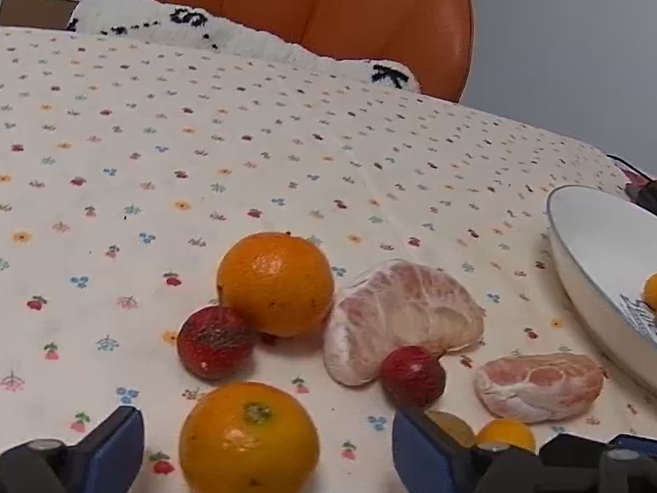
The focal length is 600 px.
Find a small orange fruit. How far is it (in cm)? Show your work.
Position in the image: (247, 443)
Opposite edges: (191, 411), (302, 486)
Apparent span = sqrt((302 - 191)**2 + (486 - 411)**2) = 134 px
Real span ~ 3.6 cm
Distance = focal length * real span / apparent span = 600 * 3.6 / 134 = 16.1 cm
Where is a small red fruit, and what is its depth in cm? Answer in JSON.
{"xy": [412, 375], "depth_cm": 20.6}
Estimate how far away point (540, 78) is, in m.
1.361
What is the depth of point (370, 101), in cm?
49.4
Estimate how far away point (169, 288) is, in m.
0.235
